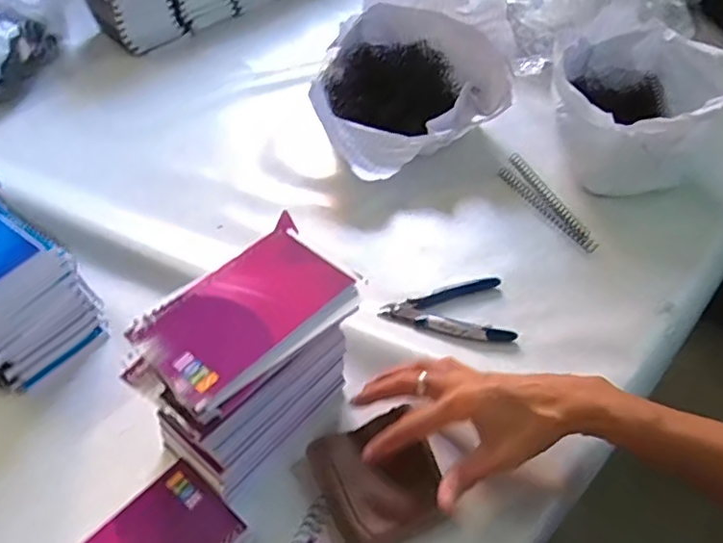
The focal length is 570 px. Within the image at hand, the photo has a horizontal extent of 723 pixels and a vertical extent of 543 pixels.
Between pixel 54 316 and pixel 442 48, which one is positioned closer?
pixel 54 316

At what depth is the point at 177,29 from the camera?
93.9cm

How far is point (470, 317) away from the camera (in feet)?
1.741

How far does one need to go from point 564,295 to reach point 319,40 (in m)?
0.701

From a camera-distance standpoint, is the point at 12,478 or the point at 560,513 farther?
the point at 12,478

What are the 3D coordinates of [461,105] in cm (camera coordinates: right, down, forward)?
(12.1, -20.2, 69.2)

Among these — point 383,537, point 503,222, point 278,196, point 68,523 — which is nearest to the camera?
point 383,537

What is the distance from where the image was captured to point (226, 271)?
1.281 feet

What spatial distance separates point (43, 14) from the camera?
34.84 inches

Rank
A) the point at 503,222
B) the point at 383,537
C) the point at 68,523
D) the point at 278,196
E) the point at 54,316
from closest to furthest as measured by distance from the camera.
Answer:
1. the point at 383,537
2. the point at 68,523
3. the point at 54,316
4. the point at 503,222
5. the point at 278,196

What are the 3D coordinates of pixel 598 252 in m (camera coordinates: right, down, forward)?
(0.240, -0.019, 0.572)

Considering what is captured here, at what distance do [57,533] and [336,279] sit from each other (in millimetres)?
291

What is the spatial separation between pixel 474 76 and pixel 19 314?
57.1 centimetres

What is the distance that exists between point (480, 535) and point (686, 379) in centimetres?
113.0

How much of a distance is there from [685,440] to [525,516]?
12.1 centimetres

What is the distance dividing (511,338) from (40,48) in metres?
0.831

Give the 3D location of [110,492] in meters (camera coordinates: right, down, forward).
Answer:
(-0.197, 0.173, 0.455)

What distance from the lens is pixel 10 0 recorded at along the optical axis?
0.844 meters

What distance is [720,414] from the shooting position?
1290 mm

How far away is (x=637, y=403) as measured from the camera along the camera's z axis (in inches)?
15.01

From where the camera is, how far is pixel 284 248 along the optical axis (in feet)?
1.328

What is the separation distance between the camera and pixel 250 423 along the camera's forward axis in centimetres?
43.3
